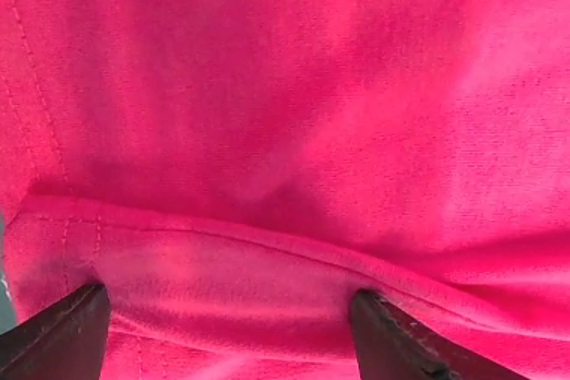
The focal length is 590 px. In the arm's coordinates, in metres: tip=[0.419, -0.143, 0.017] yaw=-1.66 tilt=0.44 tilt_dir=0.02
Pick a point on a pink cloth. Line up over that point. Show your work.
Pink cloth: at (258, 92)
Spot straight below the gripper: (228, 305)
Gap right in the picture ≈ 0.006 m
Gap up in the picture ≈ 0.054 m
Picture right, in the arm's axes = (cos(yaw), sin(yaw)) = (cos(-1.66), sin(-1.66)) = (-0.089, -0.996)
Picture up, in the arm's axes = (-sin(yaw), cos(yaw)) = (0.996, -0.089)
Move = gap right * picture right + gap up * picture up = 0.006 * (-0.089, -0.996) + 0.054 * (0.996, -0.089) = (0.053, -0.011) m
New position = tip + move = (0.419, -0.143) + (0.053, -0.011) = (0.472, -0.154) m
Distance to move = sqrt(0.053^2 + (-0.011)^2) = 0.054 m
Lined up before the move (within 0.02 m)? 0.054 >= 0.02, so no
